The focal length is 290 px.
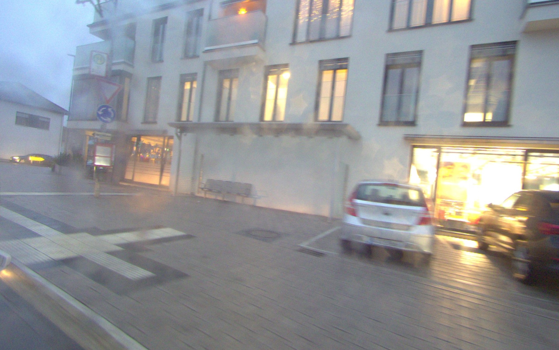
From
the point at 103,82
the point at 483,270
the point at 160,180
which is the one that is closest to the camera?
the point at 483,270

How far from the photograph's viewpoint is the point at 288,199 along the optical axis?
1154cm

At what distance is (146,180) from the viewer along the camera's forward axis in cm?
1569

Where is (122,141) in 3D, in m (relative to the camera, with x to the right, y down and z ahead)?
(-9.12, -2.32, 16.52)

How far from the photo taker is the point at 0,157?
121ft

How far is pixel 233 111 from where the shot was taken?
12939 mm

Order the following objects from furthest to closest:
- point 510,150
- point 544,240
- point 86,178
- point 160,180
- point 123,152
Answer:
point 86,178
point 123,152
point 160,180
point 510,150
point 544,240

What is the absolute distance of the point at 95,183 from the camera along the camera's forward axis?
15.2 meters

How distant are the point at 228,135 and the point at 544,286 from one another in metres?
11.2

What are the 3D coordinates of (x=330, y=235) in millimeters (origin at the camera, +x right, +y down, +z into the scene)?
(1229, 1256, 7133)

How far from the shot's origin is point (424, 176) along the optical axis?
953 cm

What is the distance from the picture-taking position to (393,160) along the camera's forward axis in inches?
386

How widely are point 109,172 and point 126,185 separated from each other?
1.61 m

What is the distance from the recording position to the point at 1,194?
7.90m

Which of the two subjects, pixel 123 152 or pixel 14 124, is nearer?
pixel 123 152

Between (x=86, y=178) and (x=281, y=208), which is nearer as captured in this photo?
(x=281, y=208)

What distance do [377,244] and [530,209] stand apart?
2646mm

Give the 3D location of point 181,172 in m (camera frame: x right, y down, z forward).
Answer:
(-4.93, -0.49, 14.25)

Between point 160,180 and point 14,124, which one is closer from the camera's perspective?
point 160,180

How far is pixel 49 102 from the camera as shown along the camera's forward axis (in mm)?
41820

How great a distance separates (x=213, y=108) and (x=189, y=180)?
3.50m

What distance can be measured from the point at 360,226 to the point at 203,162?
9919mm

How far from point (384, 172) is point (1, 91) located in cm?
5035
